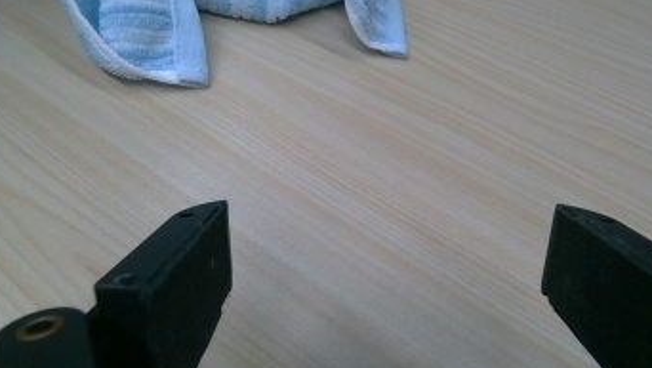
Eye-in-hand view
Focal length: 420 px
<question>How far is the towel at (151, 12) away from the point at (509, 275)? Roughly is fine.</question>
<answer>approx. 7 inches</answer>
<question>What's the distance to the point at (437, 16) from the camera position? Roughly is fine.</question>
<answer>approx. 10 inches</answer>
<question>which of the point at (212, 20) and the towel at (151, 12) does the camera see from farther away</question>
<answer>the point at (212, 20)</answer>
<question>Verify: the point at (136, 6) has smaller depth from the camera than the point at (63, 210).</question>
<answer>no</answer>
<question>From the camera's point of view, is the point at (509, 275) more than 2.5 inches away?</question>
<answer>yes</answer>
